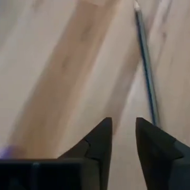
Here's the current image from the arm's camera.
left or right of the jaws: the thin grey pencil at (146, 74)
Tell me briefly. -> The thin grey pencil at (146, 74) is positioned to the gripper's right.
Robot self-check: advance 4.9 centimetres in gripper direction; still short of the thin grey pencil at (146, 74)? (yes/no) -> yes
